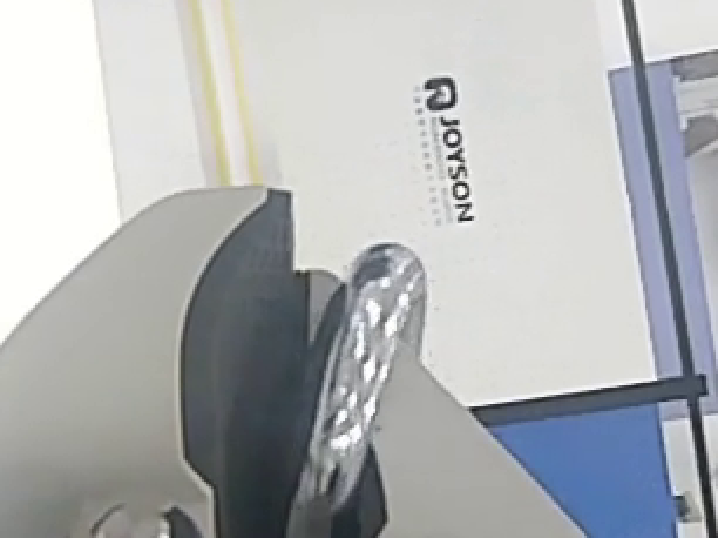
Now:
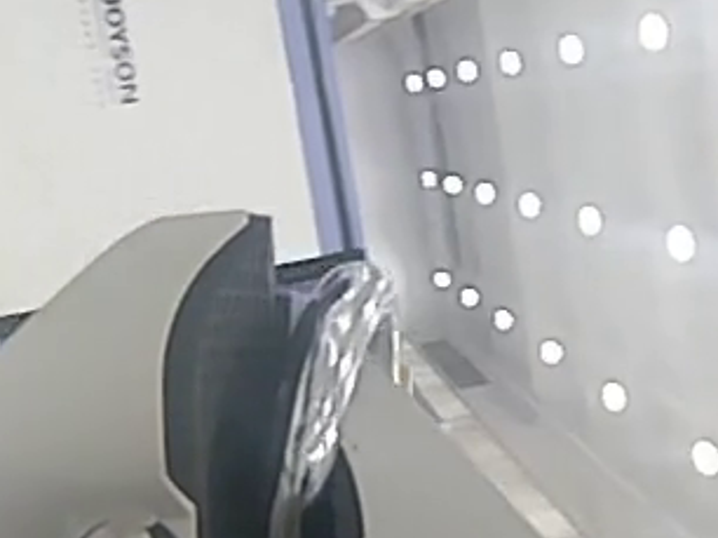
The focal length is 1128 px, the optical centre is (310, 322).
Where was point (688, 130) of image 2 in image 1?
out of view
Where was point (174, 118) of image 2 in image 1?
[510, 235]
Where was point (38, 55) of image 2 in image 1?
[378, 175]
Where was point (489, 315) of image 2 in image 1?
out of view
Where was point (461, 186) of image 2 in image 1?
out of view
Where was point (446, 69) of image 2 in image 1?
out of view
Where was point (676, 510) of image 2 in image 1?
out of view
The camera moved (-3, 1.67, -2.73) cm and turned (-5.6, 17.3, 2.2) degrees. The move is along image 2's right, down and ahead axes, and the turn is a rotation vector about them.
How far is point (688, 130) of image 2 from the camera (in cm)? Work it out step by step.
Match in image 1: out of view, so can't triangulate
Depth: about 566.6 cm
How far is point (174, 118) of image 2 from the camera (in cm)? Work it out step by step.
Match in image 1: (510, 235)
Lens distortion: small
Without the rotation = (510, 235) rotated by (5.6, -17.3, -2.2) degrees = (161, 122)
Parallax in x = 161 - 174 = -13 px
Pixels from centre = 161 - 310 = -149 px
Depth = (focal length * move right - pixels from centre * move ahead) / parallax = (1128 * (-3) - (-149) * (-2.73)) / (-13) = (-3384 - 406.77) / (-13) = -3790.77 / (-13) = 291.6 cm
